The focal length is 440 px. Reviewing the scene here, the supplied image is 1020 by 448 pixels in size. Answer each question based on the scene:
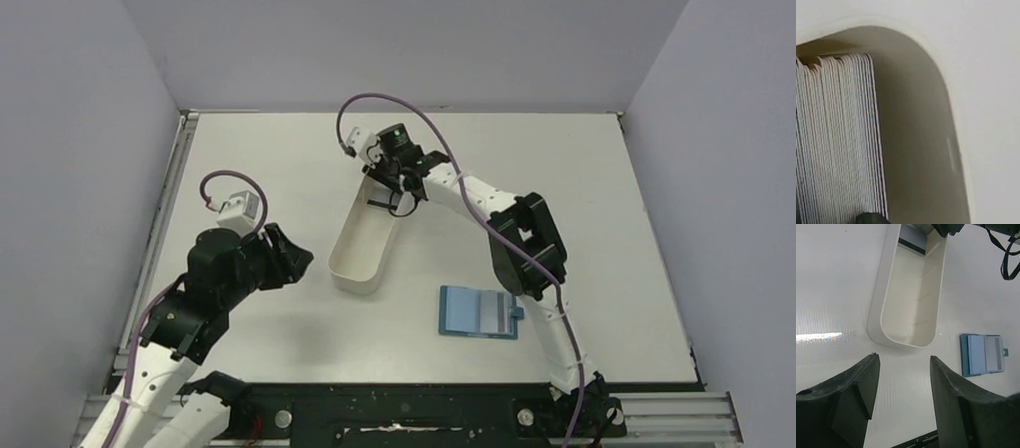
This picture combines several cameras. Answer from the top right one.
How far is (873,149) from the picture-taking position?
0.14 meters

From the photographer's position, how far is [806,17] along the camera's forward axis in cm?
19.3

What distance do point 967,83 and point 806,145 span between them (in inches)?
5.69

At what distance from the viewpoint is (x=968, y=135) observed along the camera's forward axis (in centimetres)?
26.1

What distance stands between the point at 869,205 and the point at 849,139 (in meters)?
0.02

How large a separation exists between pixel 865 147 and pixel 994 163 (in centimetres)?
15.3

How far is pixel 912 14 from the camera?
0.752 ft

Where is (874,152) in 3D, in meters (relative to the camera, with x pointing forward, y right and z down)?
(0.141, -0.011, 0.013)

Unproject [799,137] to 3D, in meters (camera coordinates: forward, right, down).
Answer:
(0.127, -0.032, 0.007)

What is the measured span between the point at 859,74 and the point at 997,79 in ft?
0.49

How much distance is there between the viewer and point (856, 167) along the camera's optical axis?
138mm

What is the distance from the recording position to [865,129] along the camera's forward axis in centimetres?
13.9

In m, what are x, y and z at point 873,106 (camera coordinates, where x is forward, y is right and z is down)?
(0.140, -0.011, -0.002)

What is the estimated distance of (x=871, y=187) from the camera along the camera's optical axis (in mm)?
142

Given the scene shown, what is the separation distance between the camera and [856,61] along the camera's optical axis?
136 millimetres

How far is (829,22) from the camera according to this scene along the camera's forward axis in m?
0.20
